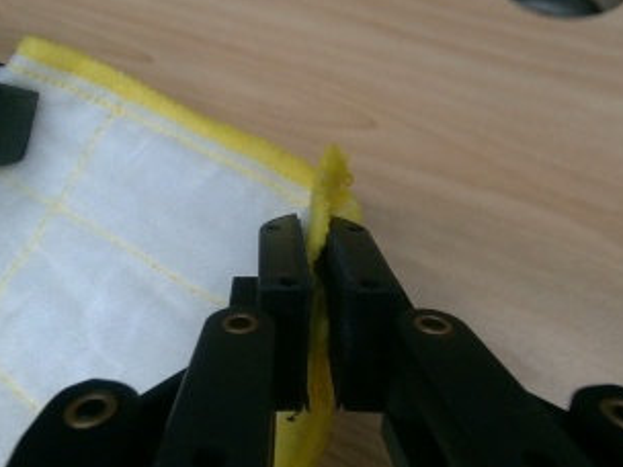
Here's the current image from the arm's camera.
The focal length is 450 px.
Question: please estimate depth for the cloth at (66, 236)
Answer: ~4.1 in

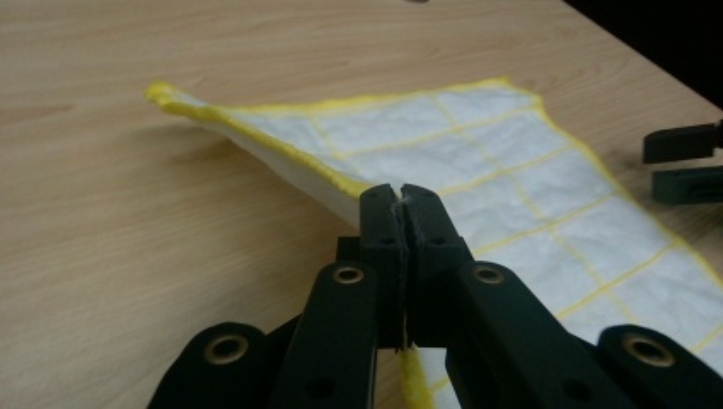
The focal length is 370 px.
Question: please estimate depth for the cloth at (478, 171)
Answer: ~9.5 in

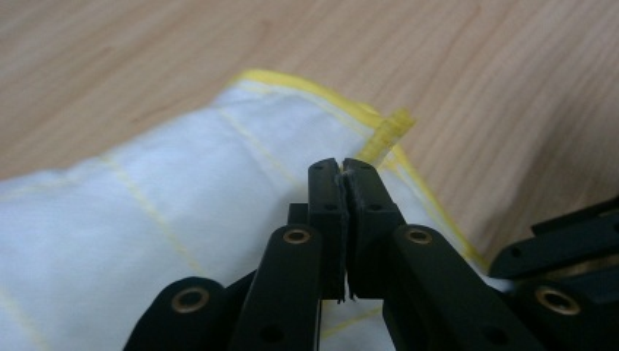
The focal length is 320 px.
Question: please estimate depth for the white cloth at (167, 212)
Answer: ~5.4 in

